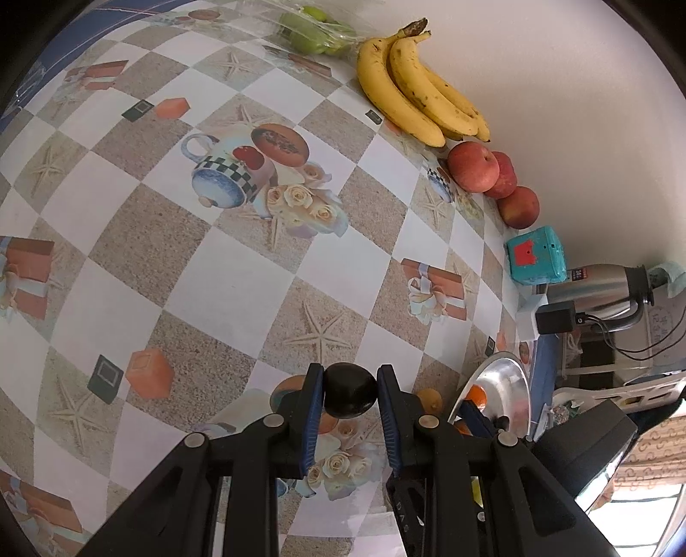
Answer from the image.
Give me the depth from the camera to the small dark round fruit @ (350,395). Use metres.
0.109
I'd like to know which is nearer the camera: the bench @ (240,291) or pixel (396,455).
pixel (396,455)
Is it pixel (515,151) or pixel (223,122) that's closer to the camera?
pixel (223,122)
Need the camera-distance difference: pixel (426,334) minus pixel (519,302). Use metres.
-0.135
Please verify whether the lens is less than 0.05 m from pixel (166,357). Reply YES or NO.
NO.
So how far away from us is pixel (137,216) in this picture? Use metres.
0.123
